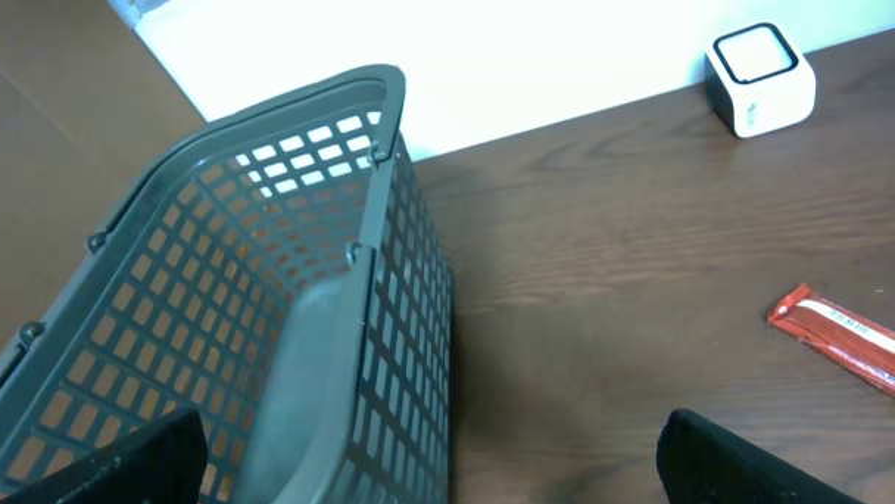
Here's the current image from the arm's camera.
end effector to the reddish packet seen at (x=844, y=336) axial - 25.1 centimeters
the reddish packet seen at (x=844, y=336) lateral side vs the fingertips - right
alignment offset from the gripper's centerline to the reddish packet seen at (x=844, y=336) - right 34.0 centimeters and down 15.0 centimeters
